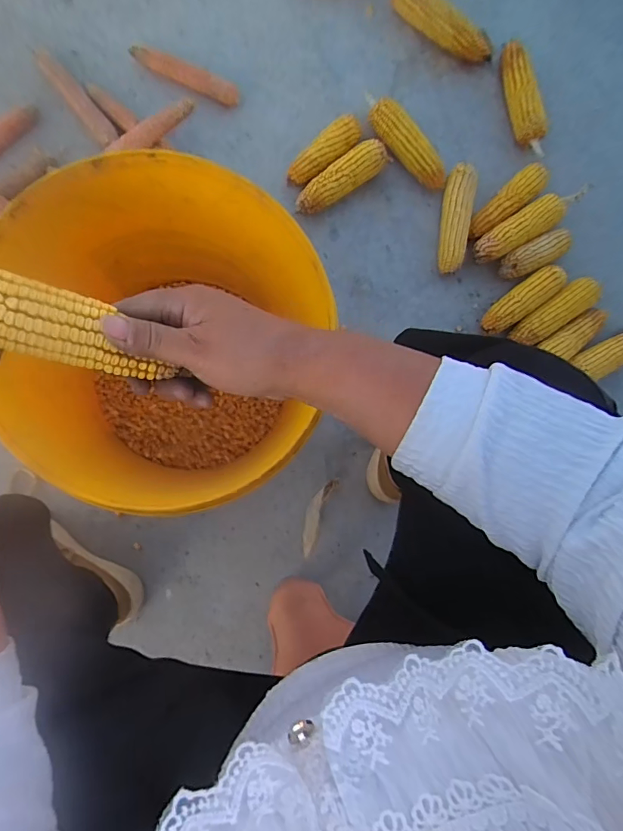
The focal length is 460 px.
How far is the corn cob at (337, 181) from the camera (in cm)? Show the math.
Edge pixels: (297, 210), (384, 146)
True size: about 17.5 cm
Size in the image = sqrt((384 - 297)^2 + (210 - 146)^2) = 108 px
Distance = focal length * true size / size in the image = 460 * 17.5 / 108 = 74.5 cm
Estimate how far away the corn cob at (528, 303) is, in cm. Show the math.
Edge pixels: (482, 329), (564, 270)
True size: about 16.7 cm
Size in the image = sqrt((564 - 482)^2 + (329 - 270)^2) = 101 px
Distance = focal length * true size / size in the image = 460 * 16.7 / 101 = 76.1 cm
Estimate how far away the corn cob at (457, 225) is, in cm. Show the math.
Edge pixels: (464, 163), (445, 275)
True size: about 19.0 cm
Size in the image = sqrt((464 - 445)^2 + (275 - 163)^2) = 114 px
Distance = focal length * true size / size in the image = 460 * 19.0 / 114 = 76.7 cm
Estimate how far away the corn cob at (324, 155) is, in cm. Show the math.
Edge pixels: (287, 181), (358, 121)
True size: about 15.1 cm
Size in the image = sqrt((358 - 287)^2 + (181 - 121)^2) = 93 px
Distance = focal length * true size / size in the image = 460 * 15.1 / 93 = 74.7 cm
